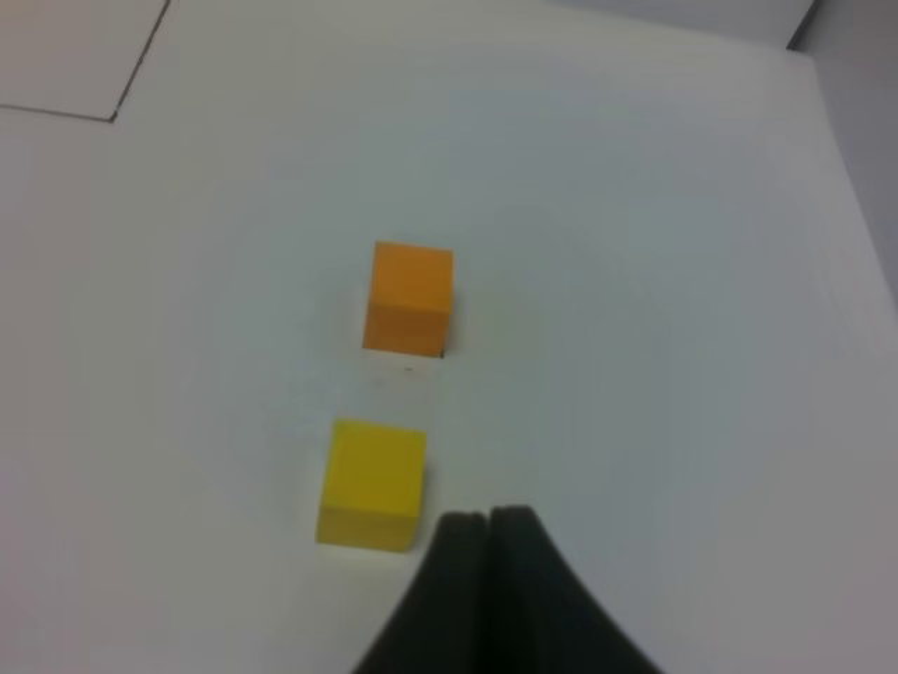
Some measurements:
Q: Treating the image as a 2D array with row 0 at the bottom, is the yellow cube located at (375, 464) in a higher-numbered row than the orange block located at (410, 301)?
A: No
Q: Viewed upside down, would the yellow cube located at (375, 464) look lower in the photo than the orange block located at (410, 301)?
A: No
